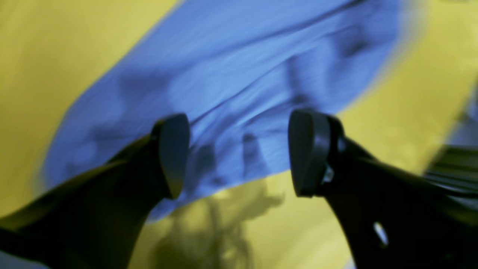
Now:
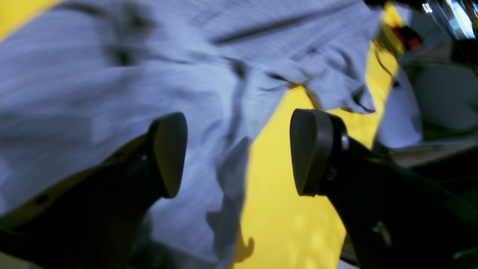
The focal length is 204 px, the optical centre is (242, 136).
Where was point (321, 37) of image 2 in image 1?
out of view
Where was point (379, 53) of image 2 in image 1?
out of view
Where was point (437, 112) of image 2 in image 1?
out of view
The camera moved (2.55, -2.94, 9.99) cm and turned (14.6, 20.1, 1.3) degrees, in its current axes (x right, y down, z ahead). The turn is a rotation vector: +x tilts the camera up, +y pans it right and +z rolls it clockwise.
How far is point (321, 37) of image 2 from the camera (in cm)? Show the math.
Match in image 1: out of view, so can't triangulate
Depth by eye ≈ 30.7 cm
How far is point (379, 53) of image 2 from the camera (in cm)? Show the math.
Match in image 1: out of view, so can't triangulate
Depth by eye ≈ 45.1 cm
